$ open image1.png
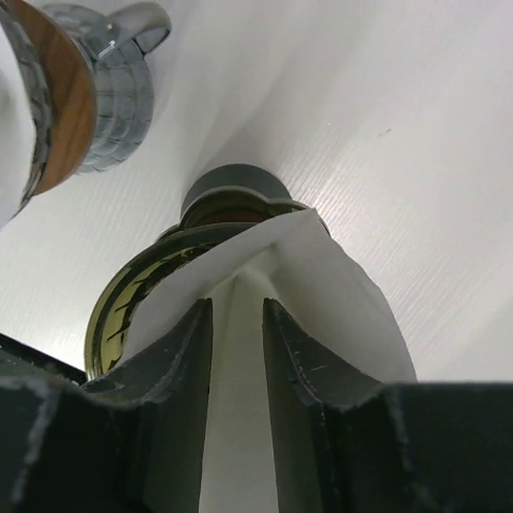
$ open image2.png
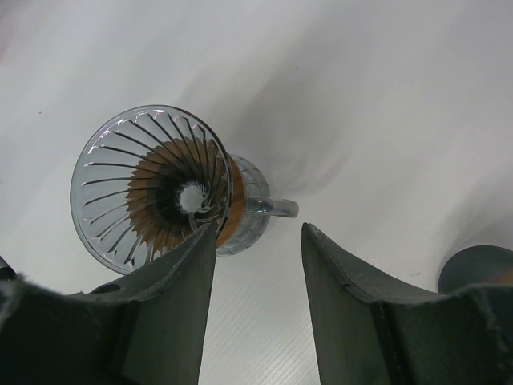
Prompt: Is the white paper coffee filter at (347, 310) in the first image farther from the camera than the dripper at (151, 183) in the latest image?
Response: No.

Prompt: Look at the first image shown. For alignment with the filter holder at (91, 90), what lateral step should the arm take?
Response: 7.4 centimeters left.

